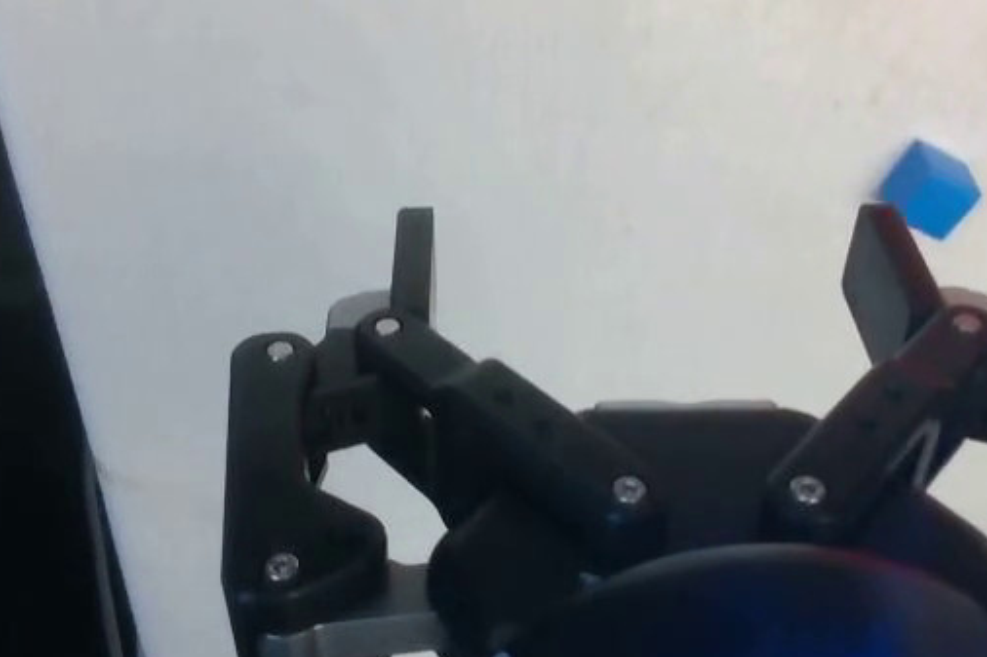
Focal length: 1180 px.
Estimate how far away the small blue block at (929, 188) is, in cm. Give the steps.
True size ≈ 3.8 cm
Opposite edges: (898, 164), (964, 215)
Apparent size = √((964 − 898)² + (215 − 164)²) = 83 px
Distance = focal length × true size / apparent size = 1180 × 3.8 / 83 = 54.0 cm
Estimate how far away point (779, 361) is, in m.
0.641
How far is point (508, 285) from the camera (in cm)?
61.4
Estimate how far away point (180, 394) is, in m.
0.668
